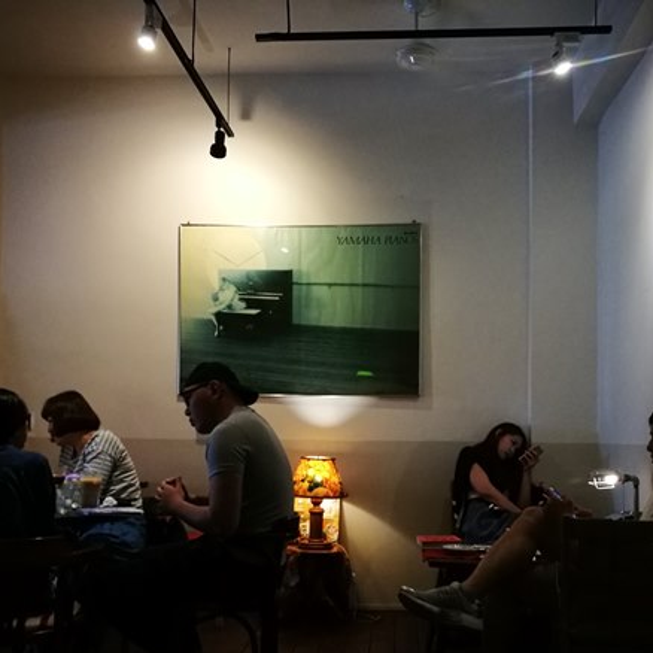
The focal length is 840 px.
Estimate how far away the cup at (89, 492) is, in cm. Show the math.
Endpoints: (91, 476), (91, 508)
Actual size ≈ 12.0 cm
Apparent size = 508 - 476 = 32 px
Distance from the camera = focal length × actual size / apparent size = 840 × 12.0 / 32 = 315.0 cm
